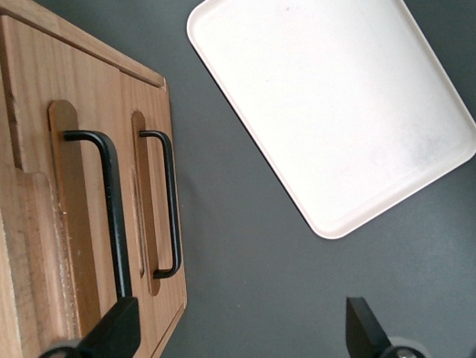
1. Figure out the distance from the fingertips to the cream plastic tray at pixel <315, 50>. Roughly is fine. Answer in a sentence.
Measured at the fingertips, my distance to the cream plastic tray is 42 centimetres.
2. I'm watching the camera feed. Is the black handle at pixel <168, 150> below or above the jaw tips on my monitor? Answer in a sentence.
The black handle at pixel <168, 150> appears above the jaw tips in the frame.
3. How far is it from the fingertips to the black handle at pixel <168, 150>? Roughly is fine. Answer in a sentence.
The gap between the jaw tips and the black handle at pixel <168, 150> is about 26 centimetres.
